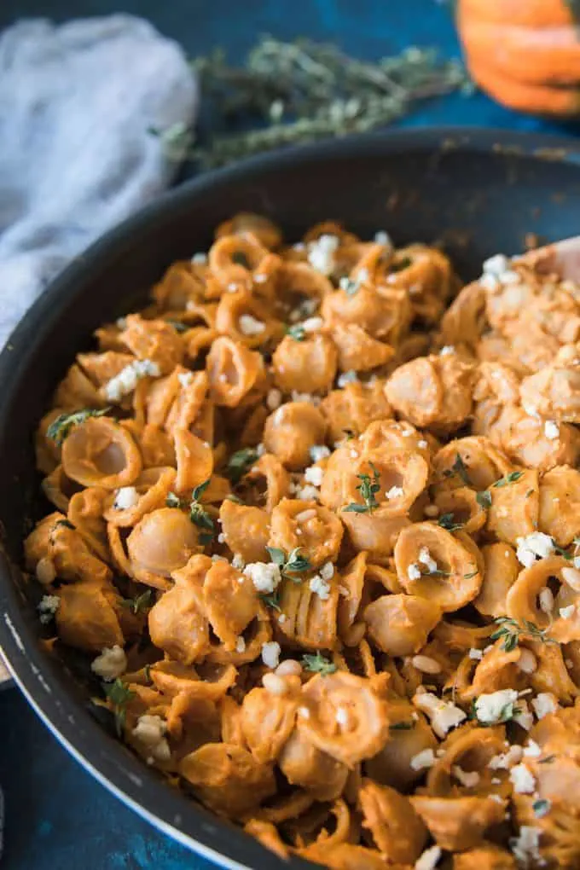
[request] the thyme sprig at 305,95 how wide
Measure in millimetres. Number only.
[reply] 45
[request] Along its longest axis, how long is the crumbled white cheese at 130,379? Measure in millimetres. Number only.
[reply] 20
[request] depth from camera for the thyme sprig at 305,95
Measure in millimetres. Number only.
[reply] 647
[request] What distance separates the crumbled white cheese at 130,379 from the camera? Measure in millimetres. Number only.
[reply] 492
